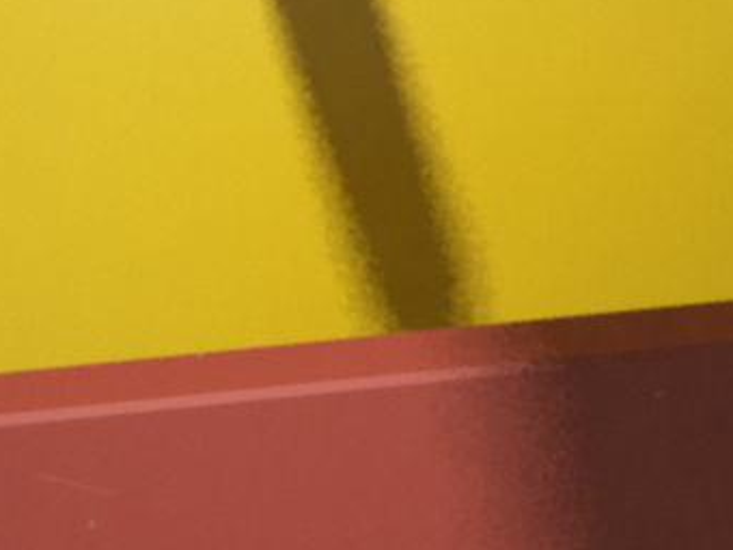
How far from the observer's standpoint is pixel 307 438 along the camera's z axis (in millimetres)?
182

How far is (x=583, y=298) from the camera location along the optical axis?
95.7cm

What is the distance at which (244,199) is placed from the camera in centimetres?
86.4

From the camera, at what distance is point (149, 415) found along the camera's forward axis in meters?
0.175

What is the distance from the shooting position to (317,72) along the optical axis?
839mm

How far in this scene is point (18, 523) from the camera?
17.8 cm

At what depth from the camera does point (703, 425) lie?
19.6cm

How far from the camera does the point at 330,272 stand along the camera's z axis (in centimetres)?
90.2
